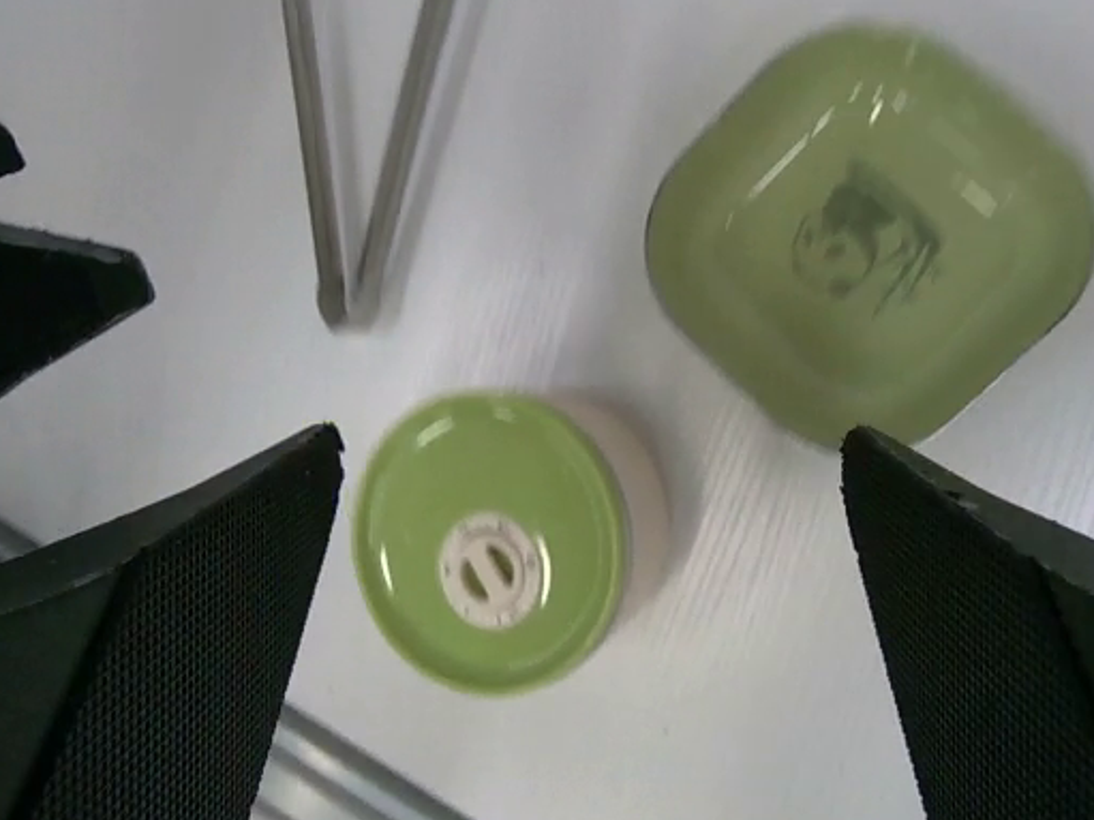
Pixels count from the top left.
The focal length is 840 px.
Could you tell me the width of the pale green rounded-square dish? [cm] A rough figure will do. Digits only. 15
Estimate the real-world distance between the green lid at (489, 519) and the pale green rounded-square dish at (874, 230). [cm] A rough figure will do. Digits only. 20
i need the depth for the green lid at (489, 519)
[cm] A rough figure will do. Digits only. 32
